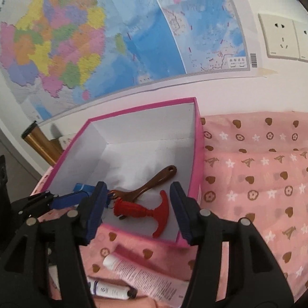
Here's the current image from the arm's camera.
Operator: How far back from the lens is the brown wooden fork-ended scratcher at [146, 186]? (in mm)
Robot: 275
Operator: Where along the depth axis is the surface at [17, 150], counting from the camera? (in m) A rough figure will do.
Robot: 0.94
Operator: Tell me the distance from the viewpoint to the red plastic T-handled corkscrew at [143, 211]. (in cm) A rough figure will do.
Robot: 23
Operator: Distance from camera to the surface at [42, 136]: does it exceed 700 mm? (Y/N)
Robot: N
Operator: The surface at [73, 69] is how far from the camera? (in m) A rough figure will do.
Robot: 0.29
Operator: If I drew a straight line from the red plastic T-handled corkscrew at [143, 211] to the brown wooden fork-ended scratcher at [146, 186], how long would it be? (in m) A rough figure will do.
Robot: 0.05
